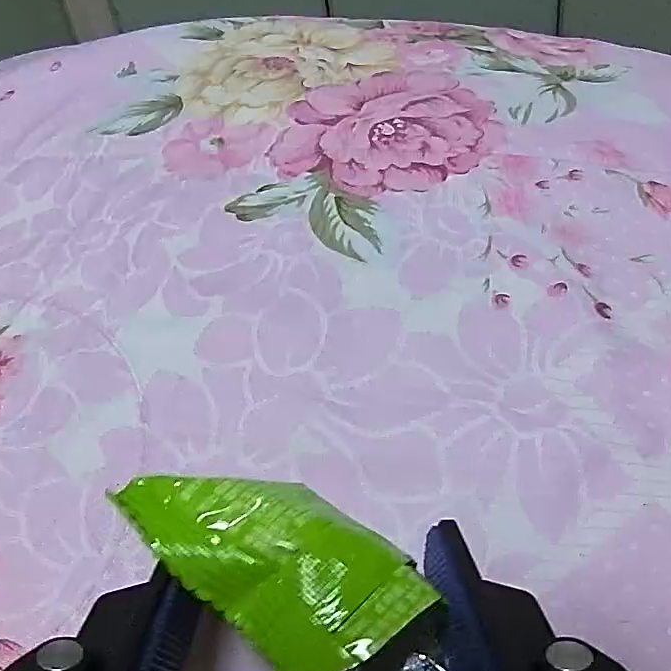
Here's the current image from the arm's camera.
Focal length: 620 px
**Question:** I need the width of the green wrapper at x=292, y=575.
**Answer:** I'd say 1.1 inches.

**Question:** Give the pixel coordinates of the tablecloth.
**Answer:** x=422, y=355

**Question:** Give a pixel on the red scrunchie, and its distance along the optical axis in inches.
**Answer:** No red scrunchie in view, so I can't say.

